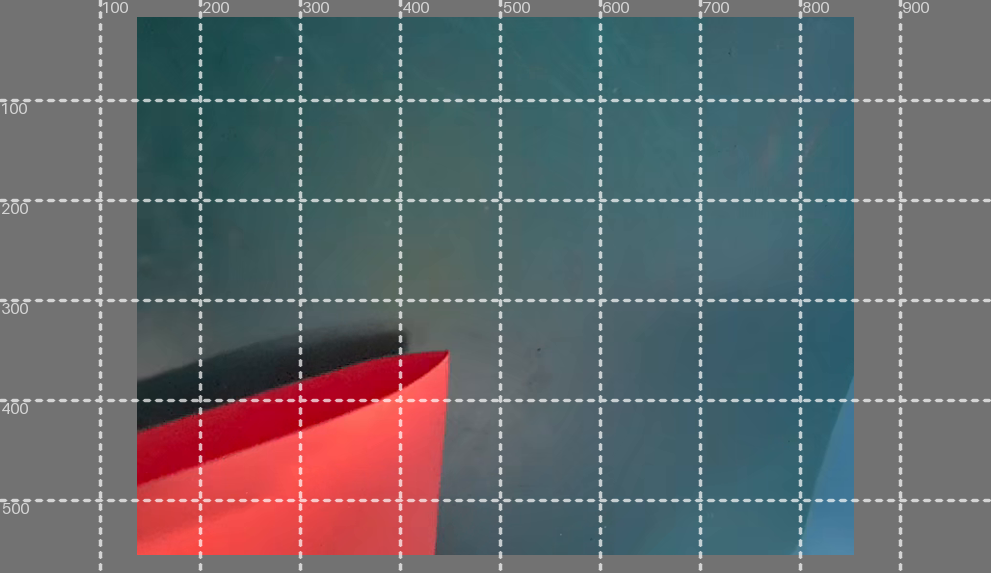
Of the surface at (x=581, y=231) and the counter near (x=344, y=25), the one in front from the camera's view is the counter near (x=344, y=25).
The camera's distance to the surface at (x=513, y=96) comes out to 16.2 cm.
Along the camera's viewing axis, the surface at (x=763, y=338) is 37.9 cm out.
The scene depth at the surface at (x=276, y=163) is 11.5 cm.
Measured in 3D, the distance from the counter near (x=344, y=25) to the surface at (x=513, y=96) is 5.3 cm.
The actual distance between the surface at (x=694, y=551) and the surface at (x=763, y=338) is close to 12.6 cm.
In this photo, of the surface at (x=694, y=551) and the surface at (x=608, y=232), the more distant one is the surface at (x=694, y=551).
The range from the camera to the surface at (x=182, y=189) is 10.1 cm.
